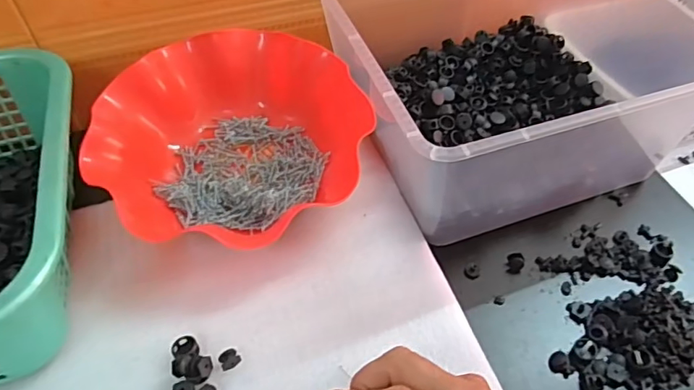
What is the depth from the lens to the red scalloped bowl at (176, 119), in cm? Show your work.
Opposite edges: (86, 130), (374, 130)
Actual span across the view ≈ 25.4 cm
Apparent span = 374 − 86 = 288 px
Focal length ≈ 520 px
Distance from the camera = focal length × actual span ÷ apparent span = 520 × 25.4 ÷ 288 = 45.9 cm
